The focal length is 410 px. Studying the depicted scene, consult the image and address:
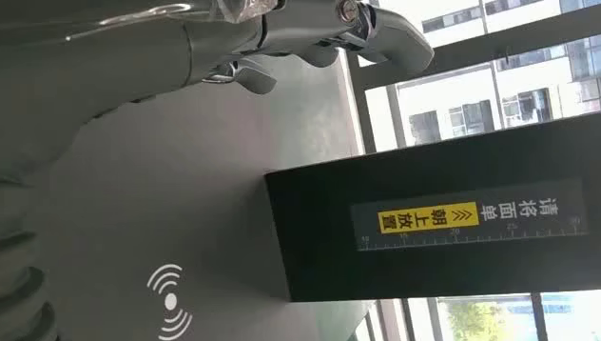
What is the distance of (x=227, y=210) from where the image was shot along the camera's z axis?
0.37 m

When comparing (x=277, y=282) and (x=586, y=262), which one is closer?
(x=586, y=262)

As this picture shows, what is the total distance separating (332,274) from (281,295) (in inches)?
2.30

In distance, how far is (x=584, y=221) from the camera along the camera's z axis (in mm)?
298

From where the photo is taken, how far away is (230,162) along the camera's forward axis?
0.39m

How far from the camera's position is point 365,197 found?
15.15 inches

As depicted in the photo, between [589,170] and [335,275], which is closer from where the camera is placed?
[589,170]

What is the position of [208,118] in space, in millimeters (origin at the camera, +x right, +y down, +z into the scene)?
(-82, -47, 376)

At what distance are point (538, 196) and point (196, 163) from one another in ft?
0.92

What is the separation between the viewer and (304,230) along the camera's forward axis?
0.42m

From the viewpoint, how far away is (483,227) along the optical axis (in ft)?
1.10

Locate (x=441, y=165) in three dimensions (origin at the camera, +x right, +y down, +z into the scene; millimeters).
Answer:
(123, -5, 349)

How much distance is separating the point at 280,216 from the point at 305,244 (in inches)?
1.56

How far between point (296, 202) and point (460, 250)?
16.4 cm

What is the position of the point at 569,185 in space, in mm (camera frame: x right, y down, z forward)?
(207, 11, 302)

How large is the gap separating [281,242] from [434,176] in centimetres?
17.2

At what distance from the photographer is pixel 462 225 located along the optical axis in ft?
1.12

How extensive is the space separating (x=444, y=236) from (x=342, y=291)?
11.6cm

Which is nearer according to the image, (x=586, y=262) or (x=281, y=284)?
(x=586, y=262)

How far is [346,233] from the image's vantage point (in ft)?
1.30

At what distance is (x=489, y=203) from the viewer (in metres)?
0.33
